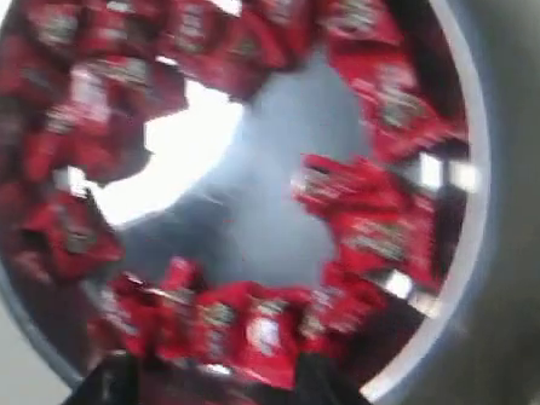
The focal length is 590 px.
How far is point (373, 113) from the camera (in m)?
0.235
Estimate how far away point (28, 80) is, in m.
0.287
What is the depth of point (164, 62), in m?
0.273
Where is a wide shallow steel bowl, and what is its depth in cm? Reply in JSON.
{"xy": [211, 201], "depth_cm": 27.6}
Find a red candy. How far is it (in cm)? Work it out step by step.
Position in the image: (81, 243)
Opposite edges: (48, 198), (92, 272)
Size in the image = √((92 − 48)² + (272 − 198)²) = 86 px
Actual size ≈ 4.2 cm
Depth = focal length × actual size / size in the image = 590 × 4.2 / 86 = 28.8 cm
